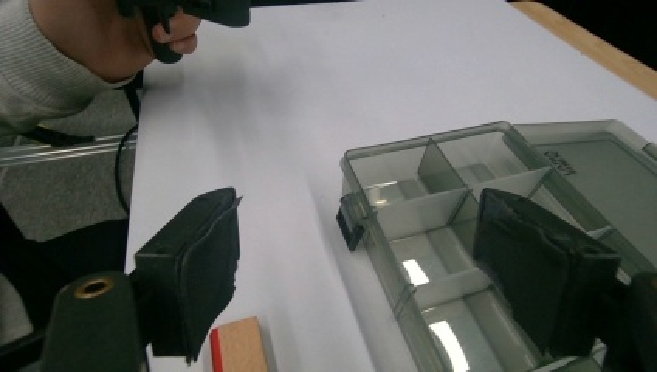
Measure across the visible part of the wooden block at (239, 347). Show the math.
Real size ≈ 2.3 cm
Edge pixels: (213, 353), (260, 343)
Apparent size = √((260 − 213)² + (353 − 343)²) = 48 px
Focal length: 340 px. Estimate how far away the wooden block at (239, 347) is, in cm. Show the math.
Depth = focal length × real size / apparent size = 340 × 2.3 / 48 = 16.3 cm
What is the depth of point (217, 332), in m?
0.169
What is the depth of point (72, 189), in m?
1.039
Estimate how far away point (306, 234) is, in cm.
22.7
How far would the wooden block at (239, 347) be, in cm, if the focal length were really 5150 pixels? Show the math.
Depth = focal length × real size / apparent size = 5150 × 2.3 / 48 = 246.8 cm
